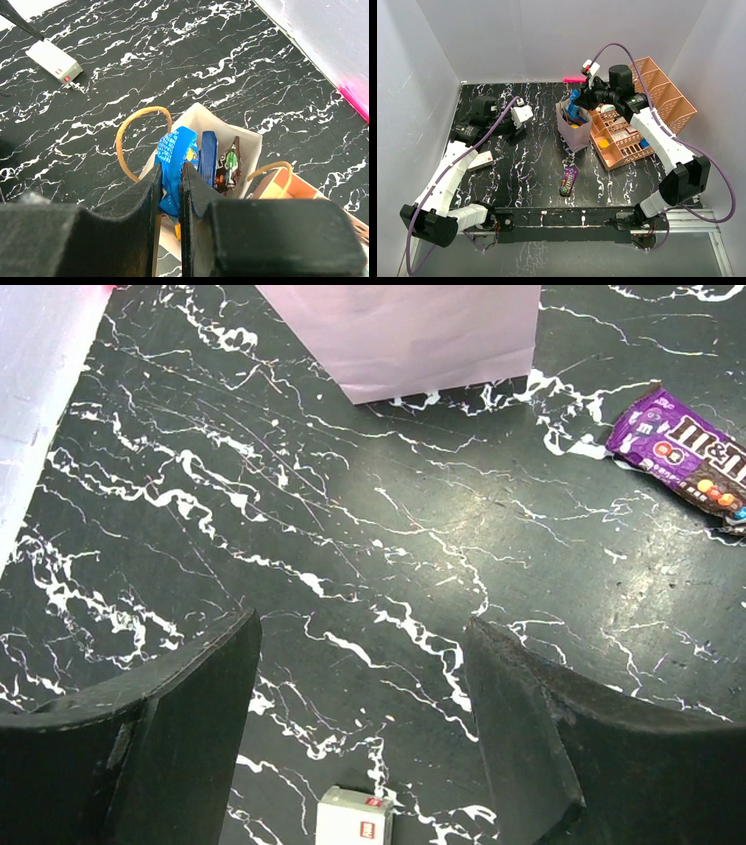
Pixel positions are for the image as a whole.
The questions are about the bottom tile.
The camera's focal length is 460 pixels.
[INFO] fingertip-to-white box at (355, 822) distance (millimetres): 270
